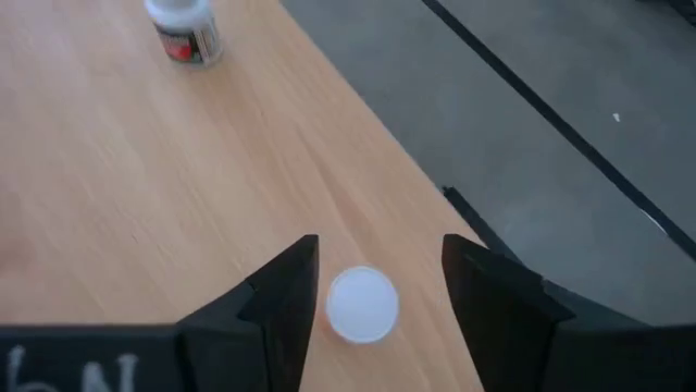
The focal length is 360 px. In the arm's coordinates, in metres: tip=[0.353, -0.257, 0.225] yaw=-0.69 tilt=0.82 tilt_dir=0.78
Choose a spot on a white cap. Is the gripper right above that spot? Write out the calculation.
White cap: at (363, 297)
Going straight down, the gripper lands at: (366, 274)
Error right in the picture: about -0.001 m
Error up in the picture: about -0.008 m
Picture right, in the arm's axes = (cos(yaw), sin(yaw)) = (cos(-0.69), sin(-0.69)) = (0.771, -0.637)
Picture up, in the arm's axes = (-sin(yaw), cos(yaw)) = (0.637, 0.771)
Move = error right * picture right + error up * picture up = -0.001 * (0.771, -0.637) + (-0.008) * (0.637, 0.771) = (-0.006, -0.006) m
Goal = tip + move = (0.353, -0.257) + (-0.006, -0.006) = (0.347, -0.263) m
Length of the move = sqrt((-0.006)^2 + (-0.006)^2) = 0.008 m
Lined up (within 0.02 m)? 0.008 < 0.02, so yes
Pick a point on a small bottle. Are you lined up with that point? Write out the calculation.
Small bottle: at (182, 16)
Going straight down, the gripper lands at: (366, 274)
Error right in the picture: about -0.099 m
Error up in the picture: about 0.142 m
Picture right, in the arm's axes = (cos(yaw), sin(yaw)) = (cos(-0.69), sin(-0.69)) = (0.771, -0.637)
Picture up, in the arm's axes = (-sin(yaw), cos(yaw)) = (0.637, 0.771)
Move = error right * picture right + error up * picture up = -0.099 * (0.771, -0.637) + 0.142 * (0.637, 0.771) = (0.014, 0.173) m
Goal = tip + move = (0.353, -0.257) + (0.014, 0.173) = (0.367, -0.084) m
Length of the move = sqrt(0.014^2 + 0.173^2) = 0.174 m
Lined up (within 0.02 m)? 0.174 >= 0.02, so no
